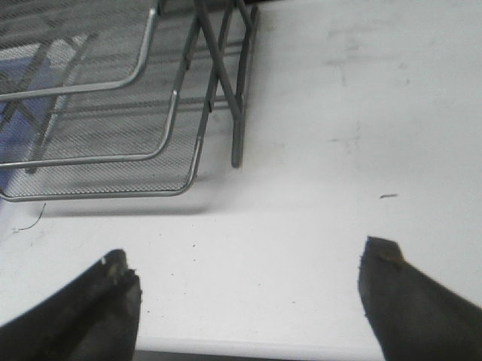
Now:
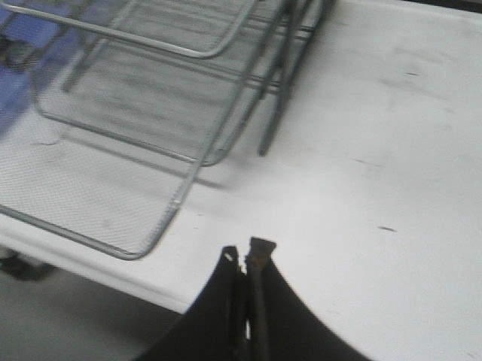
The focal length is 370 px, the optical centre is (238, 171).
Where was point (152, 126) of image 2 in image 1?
[124, 176]
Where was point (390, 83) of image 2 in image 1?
[335, 62]
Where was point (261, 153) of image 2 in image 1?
[235, 165]
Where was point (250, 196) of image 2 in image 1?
[238, 210]
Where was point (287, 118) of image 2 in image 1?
[250, 125]
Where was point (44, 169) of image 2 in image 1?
[29, 253]
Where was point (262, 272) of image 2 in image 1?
on the gripper
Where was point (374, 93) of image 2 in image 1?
[324, 76]
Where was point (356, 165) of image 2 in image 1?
[329, 145]
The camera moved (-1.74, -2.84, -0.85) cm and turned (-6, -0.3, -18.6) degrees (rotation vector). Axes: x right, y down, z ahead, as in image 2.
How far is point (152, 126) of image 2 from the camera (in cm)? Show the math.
In image 1: (124, 176)
Lens distortion: small
Without the rotation = (124, 176) rotated by (6, 0.3, 18.6) degrees = (136, 101)
Disparity in y = 101 - 126 = -25 px
Pixels from centre = 101 - 171 = -70 px
Depth = (focal length * move down - pixels from centre * move ahead) / disparity = (370 * (-2.84) - (-70) * (-0.85)) / (-25) = (-1050.8 - 59.5) / (-25) = -1110.3 / (-25) = 44.4 cm
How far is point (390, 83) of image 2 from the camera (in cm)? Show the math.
In image 1: (335, 62)
Lens distortion: small
Without the rotation = (335, 62) rotated by (6, 0.3, 18.6) degrees = (377, 58)
Disparity in y = 58 - 83 = -25 px
Pixels from centre = 58 - 171 = -113 px
Depth = (focal length * move down - pixels from centre * move ahead) / disparity = (370 * (-2.84) - (-113) * (-0.85)) / (-25) = (-1050.8 - 96.05) / (-25) = -1146.85 / (-25) = 45.9 cm
